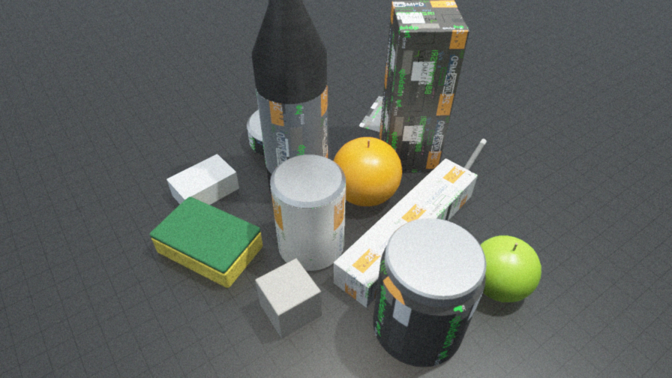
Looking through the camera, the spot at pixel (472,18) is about 940 mm away.
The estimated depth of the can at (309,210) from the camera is 442 mm.
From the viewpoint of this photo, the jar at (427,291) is 363 mm away.
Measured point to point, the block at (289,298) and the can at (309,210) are 84 mm apart.
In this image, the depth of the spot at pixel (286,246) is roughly 496 mm.
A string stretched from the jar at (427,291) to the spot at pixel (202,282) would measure 257 mm.
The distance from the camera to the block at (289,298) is 442 mm.
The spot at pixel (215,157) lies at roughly 604 mm from the camera.
